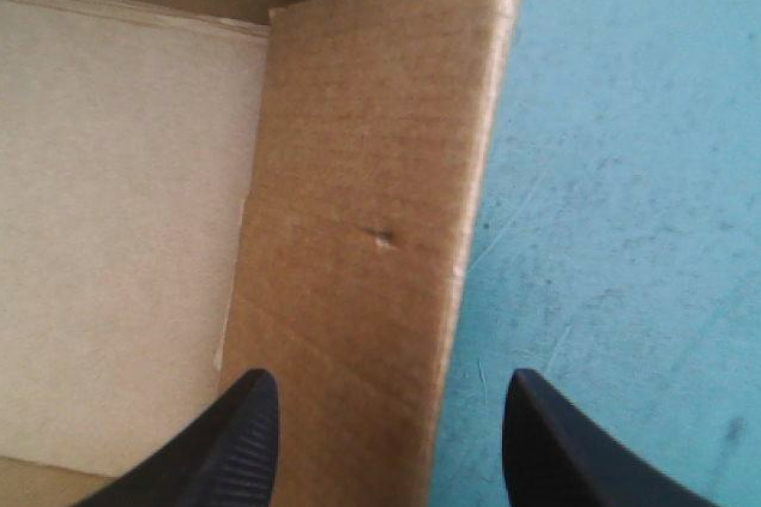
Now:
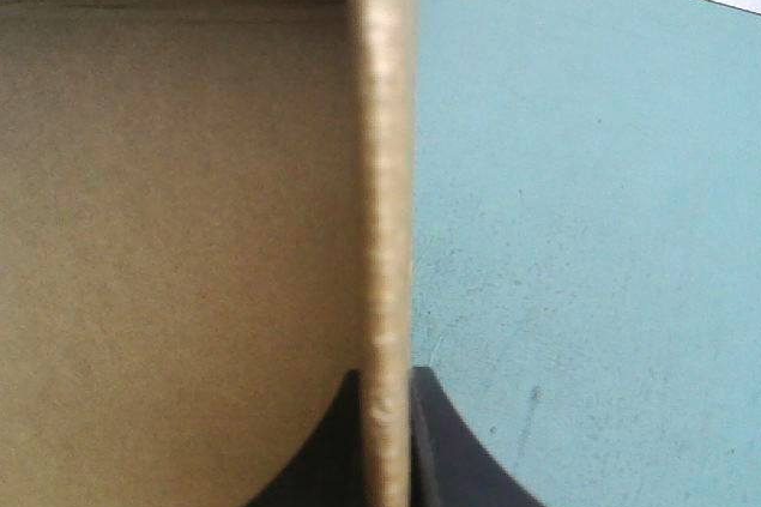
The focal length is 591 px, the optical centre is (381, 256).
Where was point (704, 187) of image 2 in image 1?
out of view
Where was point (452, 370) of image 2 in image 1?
[586, 387]
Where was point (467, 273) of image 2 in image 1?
[629, 207]
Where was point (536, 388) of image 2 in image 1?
[737, 421]
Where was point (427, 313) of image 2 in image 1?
[545, 283]
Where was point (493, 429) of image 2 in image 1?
hidden
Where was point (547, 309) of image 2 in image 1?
out of view
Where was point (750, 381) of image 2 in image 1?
out of view
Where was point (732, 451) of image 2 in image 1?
out of view
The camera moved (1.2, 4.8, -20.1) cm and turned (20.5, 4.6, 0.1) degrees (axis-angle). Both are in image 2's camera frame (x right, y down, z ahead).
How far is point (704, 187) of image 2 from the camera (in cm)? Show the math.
In image 1: out of view, so can't triangulate
Depth by eye ≈ 44.5 cm
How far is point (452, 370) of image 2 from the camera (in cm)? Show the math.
In image 1: (586, 387)
Lens distortion: small
Corrected for the turn = (586, 387) rotated by (-20.5, -4.6, -0.1) degrees = (562, 632)
Shift in y = 632 − 370 = 262 px
Pixels from centre = 632 − 256 = 376 px
Depth = (focal length × move down − pixels from centre × move ahead) / shift = (591 × 4.8 − 376 × (-20.1)) / 262 = (2836.8 − (-7557.6)) / 262 = 10394.4 / 262 = 39.7 cm
